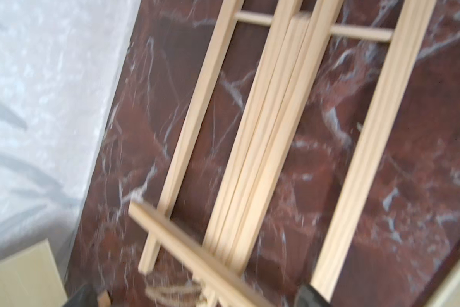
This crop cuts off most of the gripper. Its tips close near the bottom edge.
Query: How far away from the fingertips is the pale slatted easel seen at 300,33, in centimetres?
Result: 18.2 centimetres
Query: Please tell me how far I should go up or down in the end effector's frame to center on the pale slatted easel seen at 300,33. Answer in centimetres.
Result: up 7.1 centimetres
